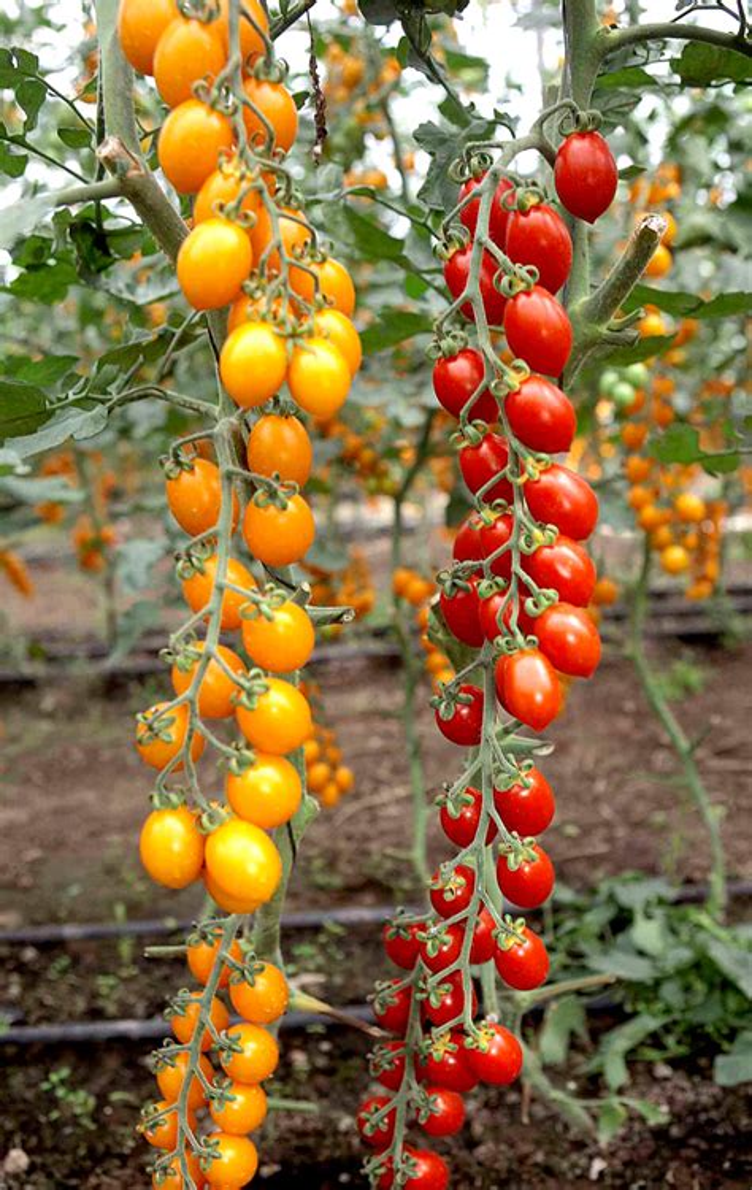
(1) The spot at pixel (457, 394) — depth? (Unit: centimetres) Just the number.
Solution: 70.5
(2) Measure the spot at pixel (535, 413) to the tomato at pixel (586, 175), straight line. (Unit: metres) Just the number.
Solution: 0.109
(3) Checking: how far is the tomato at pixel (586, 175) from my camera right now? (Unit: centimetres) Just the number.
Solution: 70.6
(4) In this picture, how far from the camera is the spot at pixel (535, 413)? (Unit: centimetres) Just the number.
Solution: 67.2
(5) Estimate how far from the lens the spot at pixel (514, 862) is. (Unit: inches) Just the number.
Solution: 27.6
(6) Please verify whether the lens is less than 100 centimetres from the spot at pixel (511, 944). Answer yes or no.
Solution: yes
